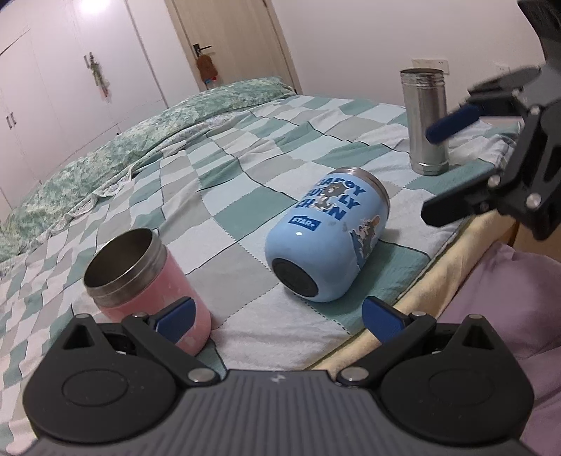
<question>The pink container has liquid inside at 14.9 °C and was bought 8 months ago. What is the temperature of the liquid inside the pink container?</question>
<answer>14.9 °C</answer>
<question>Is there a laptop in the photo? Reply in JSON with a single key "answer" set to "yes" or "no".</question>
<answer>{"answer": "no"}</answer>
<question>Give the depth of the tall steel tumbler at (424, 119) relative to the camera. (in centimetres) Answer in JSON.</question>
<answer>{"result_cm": 28.0}</answer>
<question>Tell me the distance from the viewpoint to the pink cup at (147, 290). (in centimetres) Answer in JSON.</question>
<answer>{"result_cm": 16.8}</answer>
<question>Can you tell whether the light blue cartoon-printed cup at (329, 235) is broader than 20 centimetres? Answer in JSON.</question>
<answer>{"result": false}</answer>
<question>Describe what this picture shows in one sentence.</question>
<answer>A black gripper is held over a checked cloth with several cylindrical containers on it, with another black robotic hand reaching in from the right.</answer>
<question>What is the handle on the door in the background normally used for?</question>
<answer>Opening and closing the door</answer>
